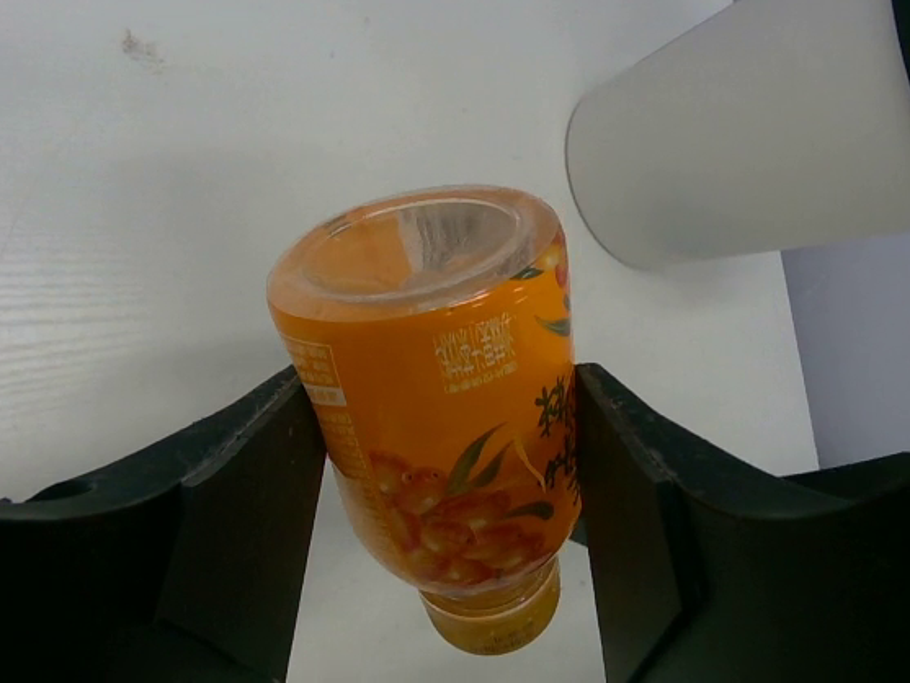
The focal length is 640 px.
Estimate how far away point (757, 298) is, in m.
0.64
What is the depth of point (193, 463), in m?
0.09
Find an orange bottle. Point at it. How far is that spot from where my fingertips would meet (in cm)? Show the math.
Where the fingertips would meet: at (453, 374), depth ~ 14.9 cm
Orange bottle: at (443, 406), depth ~ 11.5 cm
Ahead = object depth - fingertip depth = 11.5 - 14.9 = -3.4 cm
Right of the fingertips ~ -0.1 cm
Down from the fingertips ~ 0.2 cm
Total distance = sqrt(ahead**2 + right**2 + down**2) = sqrt((-3.4)**2 + (-0.1)**2 + 0.2**2) = 3.4 cm
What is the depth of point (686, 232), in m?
0.44
